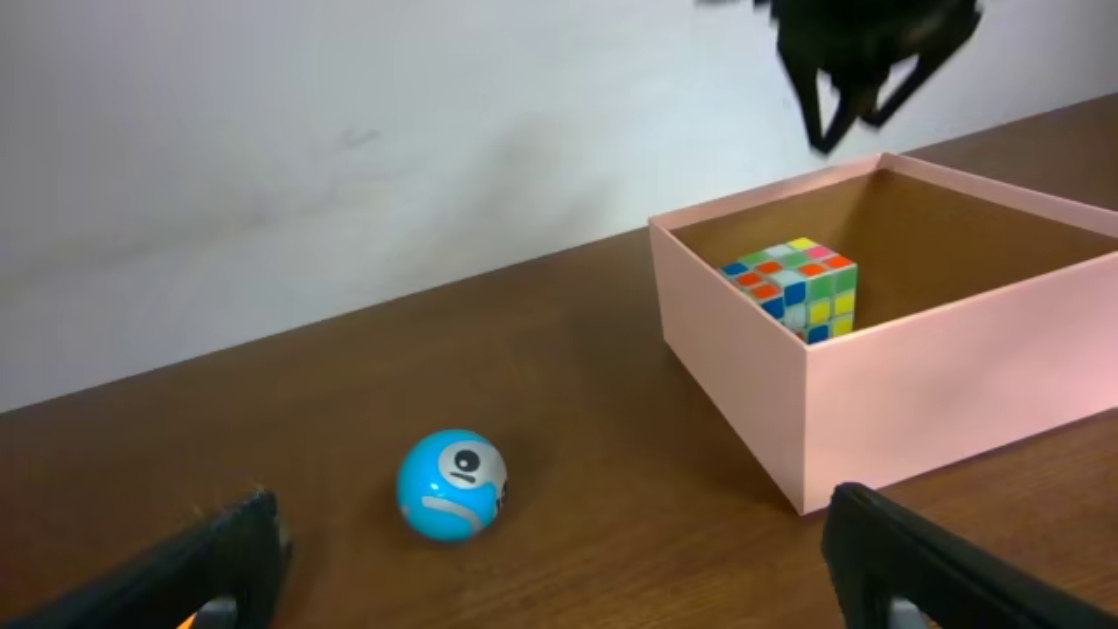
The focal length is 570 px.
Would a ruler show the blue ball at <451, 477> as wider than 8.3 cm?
No.

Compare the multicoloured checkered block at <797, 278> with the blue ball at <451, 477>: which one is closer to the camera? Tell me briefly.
The blue ball is closer to the camera.

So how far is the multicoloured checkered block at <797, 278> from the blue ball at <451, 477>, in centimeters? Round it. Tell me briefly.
roughly 25 cm

